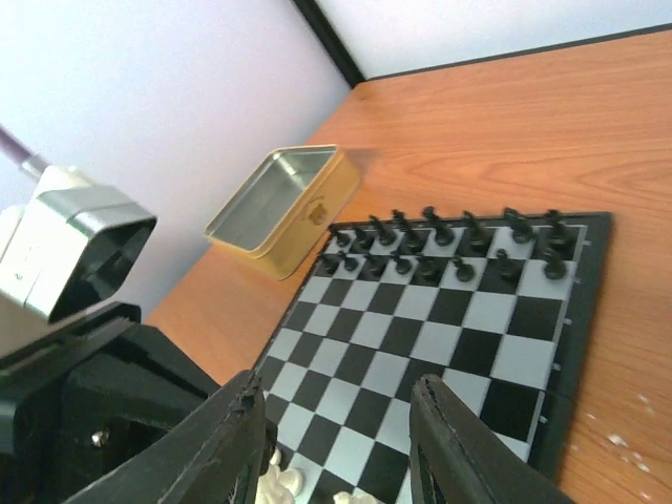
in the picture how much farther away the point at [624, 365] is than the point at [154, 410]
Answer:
Roughly 8.9 centimeters.
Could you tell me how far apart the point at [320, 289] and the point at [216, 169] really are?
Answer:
Around 40.8 centimeters.
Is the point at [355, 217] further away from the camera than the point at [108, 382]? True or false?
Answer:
true
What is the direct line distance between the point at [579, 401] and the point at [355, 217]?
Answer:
About 31.5 centimeters apart.
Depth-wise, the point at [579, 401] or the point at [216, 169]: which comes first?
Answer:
The point at [579, 401] is nearer.
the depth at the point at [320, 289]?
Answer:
The camera is 42.6 centimeters from the point at [320, 289].
